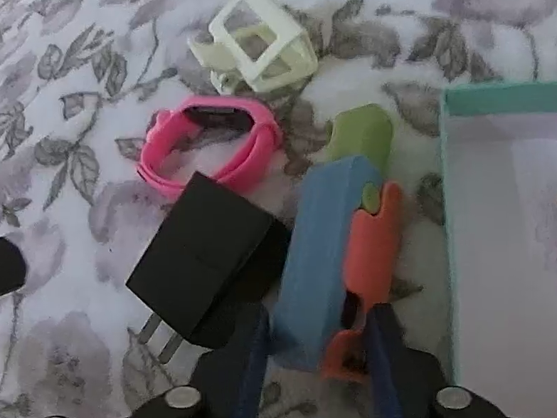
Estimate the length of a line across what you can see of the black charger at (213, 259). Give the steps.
True size ≈ 5.0 cm
Edge pixels: (170, 328), (250, 202)
Size in pixels = sqrt((250 - 170)^2 + (328 - 202)^2) = 149 px
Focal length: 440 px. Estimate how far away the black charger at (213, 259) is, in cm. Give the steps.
Depth = focal length * true size / size in pixels = 440 * 5.0 / 149 = 14.8 cm
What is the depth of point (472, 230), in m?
0.148
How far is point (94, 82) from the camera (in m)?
0.251
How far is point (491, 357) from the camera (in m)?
0.127
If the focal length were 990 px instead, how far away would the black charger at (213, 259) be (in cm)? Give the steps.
Depth = focal length * true size / size in pixels = 990 * 5.0 / 149 = 33.2 cm
